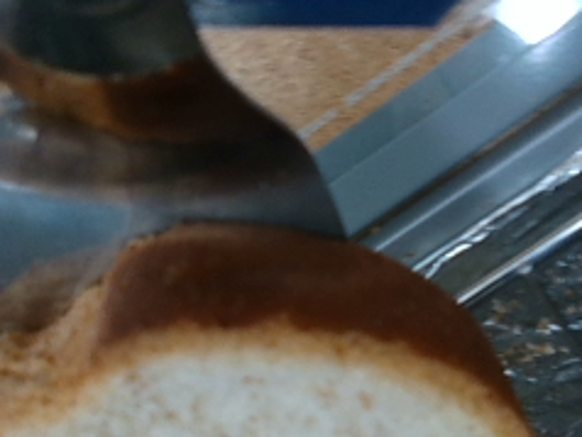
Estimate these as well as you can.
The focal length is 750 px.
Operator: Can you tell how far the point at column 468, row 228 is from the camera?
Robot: Estimated at 17.0 cm.
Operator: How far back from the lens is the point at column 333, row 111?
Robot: Close to 25.0 cm.
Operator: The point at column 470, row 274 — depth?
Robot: The camera is 17.5 cm from the point at column 470, row 274.
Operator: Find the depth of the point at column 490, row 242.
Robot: 17.1 cm.
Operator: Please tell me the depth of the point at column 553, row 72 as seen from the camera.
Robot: Roughly 17.8 cm from the viewpoint.
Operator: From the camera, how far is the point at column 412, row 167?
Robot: The camera is 18.2 cm from the point at column 412, row 167.
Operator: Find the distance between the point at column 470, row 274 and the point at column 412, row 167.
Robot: Roughly 2.9 cm.
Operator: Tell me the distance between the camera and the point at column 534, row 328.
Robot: 19.2 cm.
